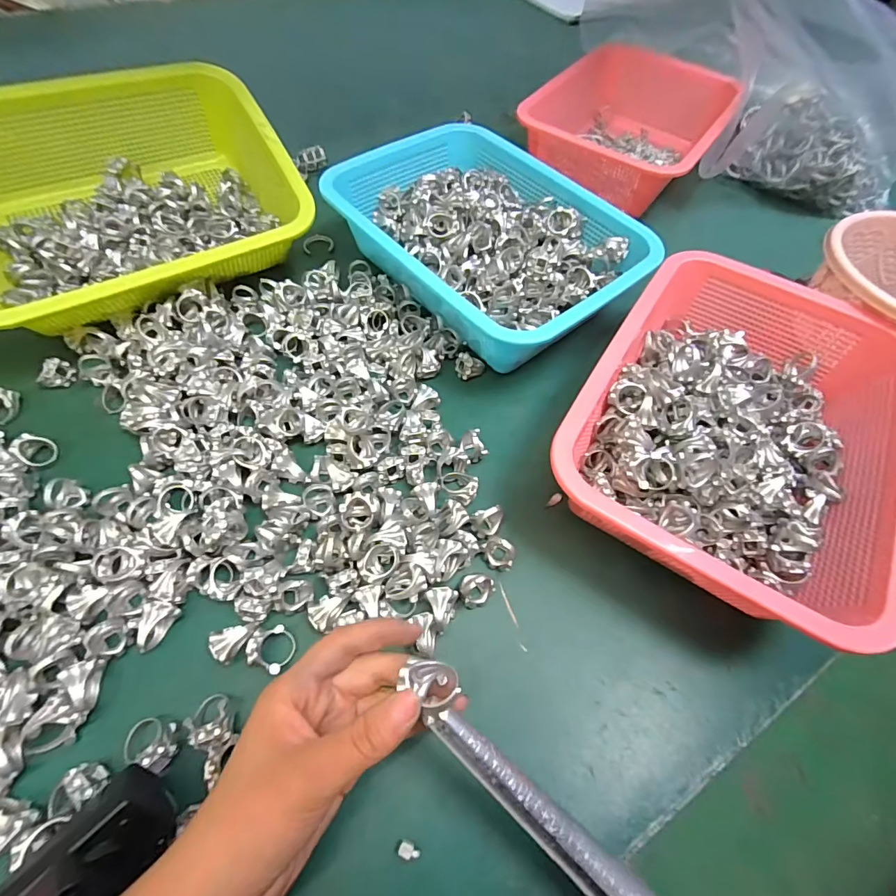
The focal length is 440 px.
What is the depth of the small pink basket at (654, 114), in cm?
51.5
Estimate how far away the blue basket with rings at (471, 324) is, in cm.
40.8
